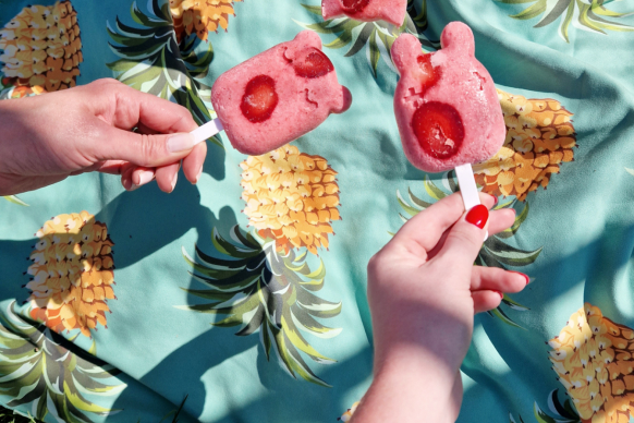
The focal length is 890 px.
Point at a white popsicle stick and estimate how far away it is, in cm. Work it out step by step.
Location: (468, 189)
Edge pixels: (462, 165), (485, 241)
Span in the image = sqrt((485 - 462)^2 + (241 - 165)^2) = 79 px
True span ≈ 4.6 cm
Distance = focal length * true span / span in the image = 890 * 4.6 / 79 = 51.8 cm
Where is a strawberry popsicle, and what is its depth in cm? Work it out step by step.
Location: (277, 96)
Edge pixels: (198, 137), (333, 65)
Span in the image = sqrt((333 - 198)^2 + (137 - 65)^2) = 153 px
True span ≈ 9.2 cm
Distance = focal length * true span / span in the image = 890 * 9.2 / 153 = 53.5 cm
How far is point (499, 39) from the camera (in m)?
0.595
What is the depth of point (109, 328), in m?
0.574
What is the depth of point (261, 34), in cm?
61.8
